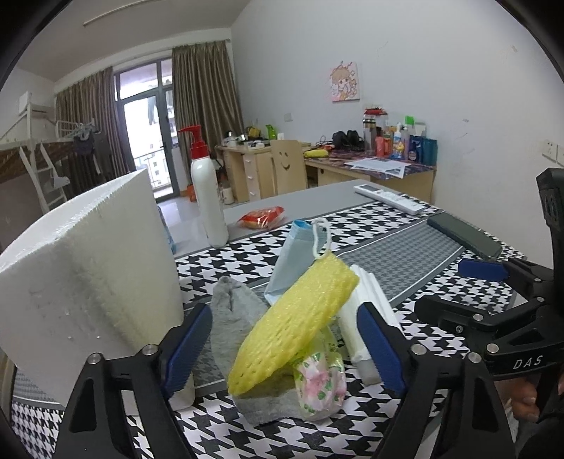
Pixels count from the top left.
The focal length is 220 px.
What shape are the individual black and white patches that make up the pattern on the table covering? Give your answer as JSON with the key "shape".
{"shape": "square"}
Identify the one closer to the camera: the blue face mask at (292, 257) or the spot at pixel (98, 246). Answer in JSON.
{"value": "spot at pixel (98, 246)"}
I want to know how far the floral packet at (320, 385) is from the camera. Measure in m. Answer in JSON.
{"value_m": 0.106}
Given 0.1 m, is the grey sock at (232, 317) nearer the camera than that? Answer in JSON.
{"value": false}
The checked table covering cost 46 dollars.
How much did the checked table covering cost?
46 dollars
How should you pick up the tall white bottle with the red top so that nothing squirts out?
Grip it around the body and keep it upright, without pressing down on the red top.
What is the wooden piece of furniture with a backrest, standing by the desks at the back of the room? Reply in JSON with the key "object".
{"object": "chair"}
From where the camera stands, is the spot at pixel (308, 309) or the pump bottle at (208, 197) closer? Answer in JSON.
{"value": "spot at pixel (308, 309)"}
